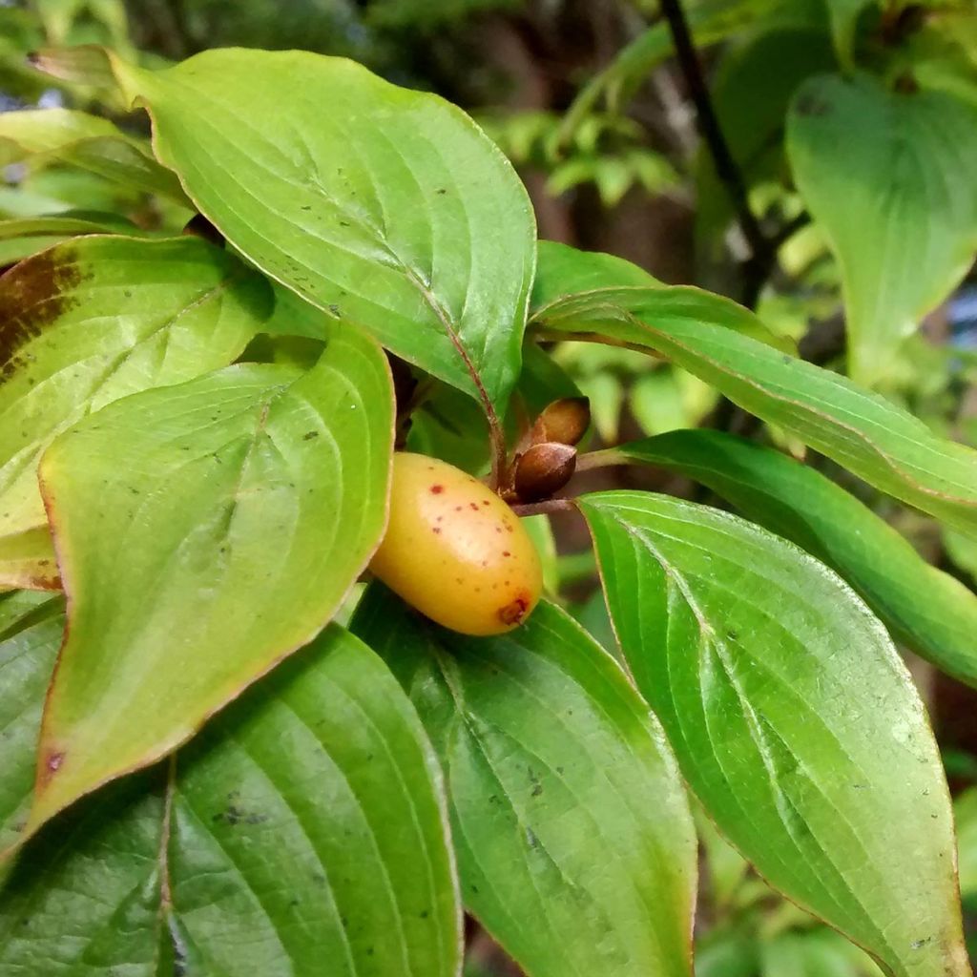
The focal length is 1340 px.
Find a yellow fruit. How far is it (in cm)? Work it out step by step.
Pixel: (456, 550)
Opposite edges: (394, 456), (515, 626)
Span in pixels = sqrt((515 - 394)^2 + (626 - 456)^2) = 209 px
True span: about 1.6 cm
Distance = focal length * true span / span in pixels = 1340 * 1.6 / 209 = 10.3 cm
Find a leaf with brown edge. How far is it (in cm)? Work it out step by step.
Pixel: (202, 550)
Opposite edges: (27, 830), (359, 334)
Span in pixels = sqrt((359 - 27)^2 + (830 - 334)^2) = 597 px
True span: about 4.1 cm
Distance = focal length * true span / span in pixels = 1340 * 4.1 / 597 = 9.2 cm
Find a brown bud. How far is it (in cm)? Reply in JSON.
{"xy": [544, 470], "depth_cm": 11.6}
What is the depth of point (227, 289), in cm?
11.9
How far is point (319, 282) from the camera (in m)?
0.111
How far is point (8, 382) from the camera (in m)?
0.110
